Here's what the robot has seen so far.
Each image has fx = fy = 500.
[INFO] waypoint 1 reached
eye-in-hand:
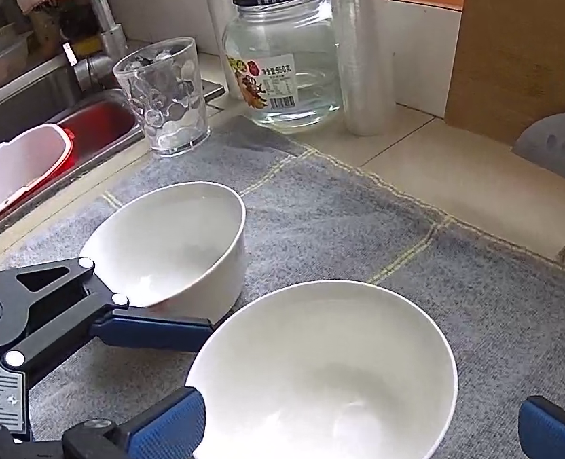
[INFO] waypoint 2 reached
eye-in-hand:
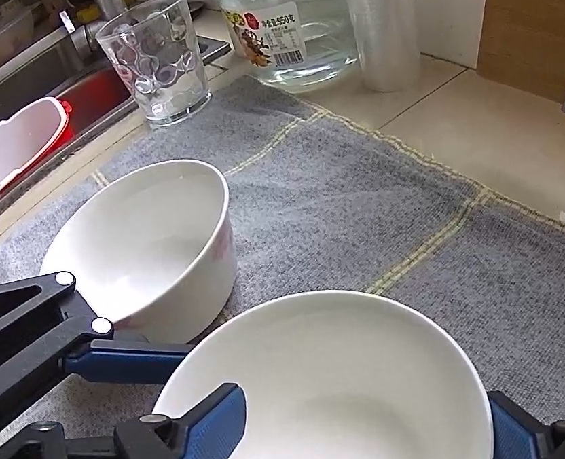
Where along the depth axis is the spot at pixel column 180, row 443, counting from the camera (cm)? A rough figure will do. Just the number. 10
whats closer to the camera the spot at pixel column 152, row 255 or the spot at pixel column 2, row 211 spot at pixel column 152, row 255
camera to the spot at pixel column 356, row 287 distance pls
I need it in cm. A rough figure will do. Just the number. 24
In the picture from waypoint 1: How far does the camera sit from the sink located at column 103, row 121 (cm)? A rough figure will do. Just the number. 65
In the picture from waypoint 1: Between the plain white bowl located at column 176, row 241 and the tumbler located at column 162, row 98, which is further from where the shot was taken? tumbler
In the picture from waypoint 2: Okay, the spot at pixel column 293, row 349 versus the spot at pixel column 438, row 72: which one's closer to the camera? spot at pixel column 293, row 349
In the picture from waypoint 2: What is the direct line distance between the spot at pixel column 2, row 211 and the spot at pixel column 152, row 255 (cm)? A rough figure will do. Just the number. 24
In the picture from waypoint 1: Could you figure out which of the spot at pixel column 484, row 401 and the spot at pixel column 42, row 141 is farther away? spot at pixel column 42, row 141
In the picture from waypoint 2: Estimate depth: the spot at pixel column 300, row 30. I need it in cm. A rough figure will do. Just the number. 36
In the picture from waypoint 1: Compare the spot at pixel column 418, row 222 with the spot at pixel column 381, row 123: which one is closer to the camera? spot at pixel column 418, row 222
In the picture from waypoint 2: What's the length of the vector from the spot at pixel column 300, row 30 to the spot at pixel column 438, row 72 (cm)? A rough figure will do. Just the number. 11
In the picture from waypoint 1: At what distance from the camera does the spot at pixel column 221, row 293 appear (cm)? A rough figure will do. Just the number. 28
